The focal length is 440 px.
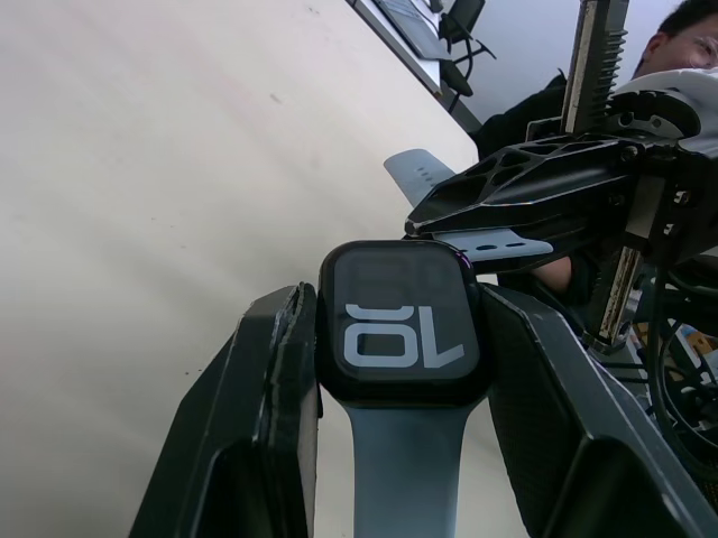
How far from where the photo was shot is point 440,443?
0.282ft

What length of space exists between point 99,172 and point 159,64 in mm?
91

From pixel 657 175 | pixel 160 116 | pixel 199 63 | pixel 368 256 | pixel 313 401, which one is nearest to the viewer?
pixel 313 401

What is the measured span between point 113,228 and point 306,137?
0.527 feet

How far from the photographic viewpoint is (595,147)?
12.7 cm

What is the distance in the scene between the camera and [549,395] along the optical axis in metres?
0.062

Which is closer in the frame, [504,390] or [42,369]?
[504,390]

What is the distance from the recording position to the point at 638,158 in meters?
0.129

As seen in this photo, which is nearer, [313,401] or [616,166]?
[313,401]

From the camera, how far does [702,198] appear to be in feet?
0.408

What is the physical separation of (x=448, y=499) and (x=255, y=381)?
0.168 feet

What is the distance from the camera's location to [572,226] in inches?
5.09

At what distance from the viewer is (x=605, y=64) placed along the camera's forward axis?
0.429ft

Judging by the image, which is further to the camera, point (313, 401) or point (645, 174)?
point (645, 174)

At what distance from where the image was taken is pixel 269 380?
6.3 centimetres

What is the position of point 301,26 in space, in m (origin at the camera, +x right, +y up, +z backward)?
(-0.047, 0.224, -0.397)

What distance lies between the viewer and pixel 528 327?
7.3cm

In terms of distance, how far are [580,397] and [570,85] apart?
115mm

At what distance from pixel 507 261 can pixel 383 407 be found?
0.048 m

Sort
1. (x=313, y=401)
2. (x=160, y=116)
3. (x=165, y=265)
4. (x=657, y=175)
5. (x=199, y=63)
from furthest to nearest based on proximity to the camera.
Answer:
(x=199, y=63) → (x=160, y=116) → (x=165, y=265) → (x=657, y=175) → (x=313, y=401)

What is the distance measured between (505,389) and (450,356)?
1.1cm

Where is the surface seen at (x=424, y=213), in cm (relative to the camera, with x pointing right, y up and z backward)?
(1.8, 1.5, -11.2)

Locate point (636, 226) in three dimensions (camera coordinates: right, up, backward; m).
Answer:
(0.088, 0.014, -0.133)
